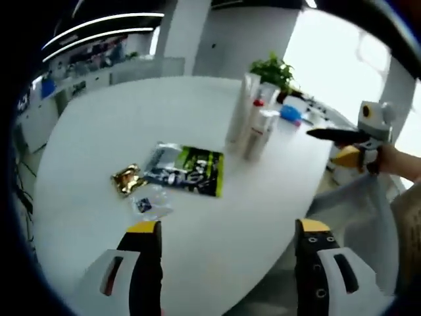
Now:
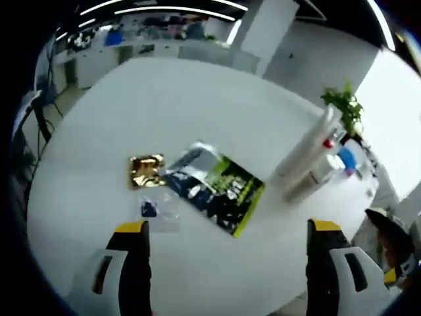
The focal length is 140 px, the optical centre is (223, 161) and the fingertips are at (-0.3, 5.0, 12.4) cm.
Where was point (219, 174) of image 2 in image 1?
[184, 159]
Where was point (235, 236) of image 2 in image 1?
[218, 196]
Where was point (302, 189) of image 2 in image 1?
[252, 144]
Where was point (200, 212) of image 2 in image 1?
[183, 190]
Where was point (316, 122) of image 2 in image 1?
[239, 91]
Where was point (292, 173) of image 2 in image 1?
[240, 137]
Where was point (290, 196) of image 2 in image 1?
[246, 154]
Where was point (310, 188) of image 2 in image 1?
[258, 140]
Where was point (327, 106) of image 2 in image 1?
[246, 75]
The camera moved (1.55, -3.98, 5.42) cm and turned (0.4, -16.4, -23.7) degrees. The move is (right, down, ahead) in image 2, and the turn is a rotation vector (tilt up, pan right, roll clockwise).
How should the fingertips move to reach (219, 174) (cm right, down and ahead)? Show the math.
Match in image 1: (184, 159)
Lens distortion: small
Corrected for the turn = (184, 159) rotated by (-0.4, 16.4, 23.7) degrees = (228, 153)
Shift in y = 153 - 174 = -21 px
Pixels from centre = 153 - 161 = -8 px
Depth = (focal length · move down - pixels from centre · move ahead) / shift = (140 · (-3.98) - (-8) · 5.42) / (-21) = (-557.2 - (-43.36)) / (-21) = -513.84 / (-21) = 24.5 cm
Right of the camera ≈ -0.8 cm
Down from the camera ≈ 2.1 cm
Offset = (right, down, depth) - fingertips = (-0.8, 2.1, 24.5) - (-0.3, 5.0, 12.4) = (-0.5, -2.9, 12.1) cm
Would closing now pinch that exact spot? no
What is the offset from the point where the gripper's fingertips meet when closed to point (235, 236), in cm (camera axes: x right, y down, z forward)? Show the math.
Match in image 1: (218, 196)
Lens distortion: too large to triangulate
Estimated depth ≈ 18.3 cm
Right of the camera ≈ 1.8 cm
Down from the camera ≈ 10.8 cm
Offset = (right, down, depth) - fingertips = (1.8, 10.8, 18.3) - (-0.3, 5.0, 12.4) = (2.1, 5.8, 5.9) cm
Would closing now pinch that exact spot? no
